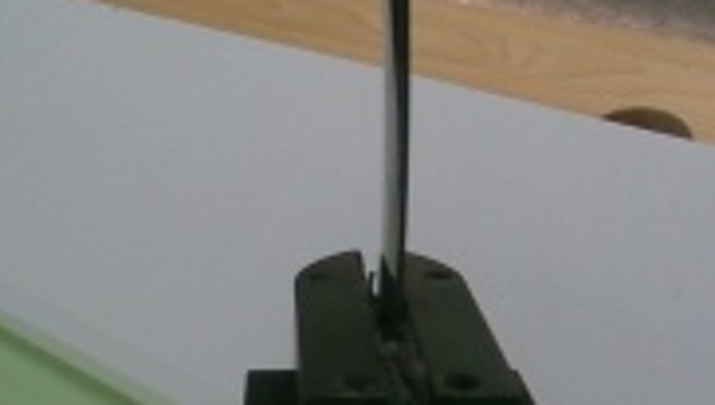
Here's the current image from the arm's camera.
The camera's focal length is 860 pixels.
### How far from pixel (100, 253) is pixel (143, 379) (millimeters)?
84 mm

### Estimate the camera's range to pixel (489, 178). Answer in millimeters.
403 mm

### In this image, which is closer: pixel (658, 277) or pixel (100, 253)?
pixel (658, 277)

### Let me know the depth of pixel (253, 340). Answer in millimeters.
357 mm

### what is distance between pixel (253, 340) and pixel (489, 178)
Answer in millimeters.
133 mm

